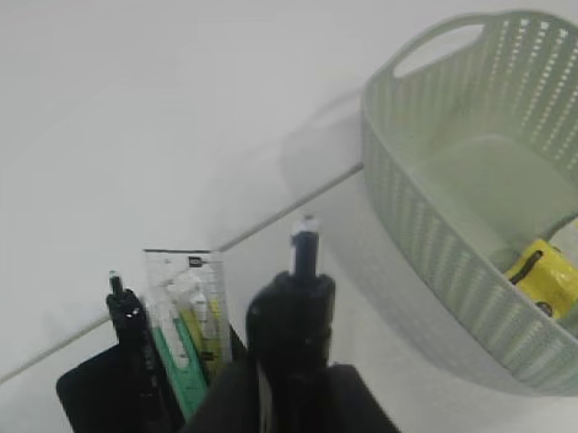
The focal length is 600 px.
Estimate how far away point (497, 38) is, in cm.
38.1
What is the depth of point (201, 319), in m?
0.25
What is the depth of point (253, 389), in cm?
10.7
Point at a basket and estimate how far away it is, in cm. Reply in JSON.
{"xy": [534, 128], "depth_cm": 41.7}
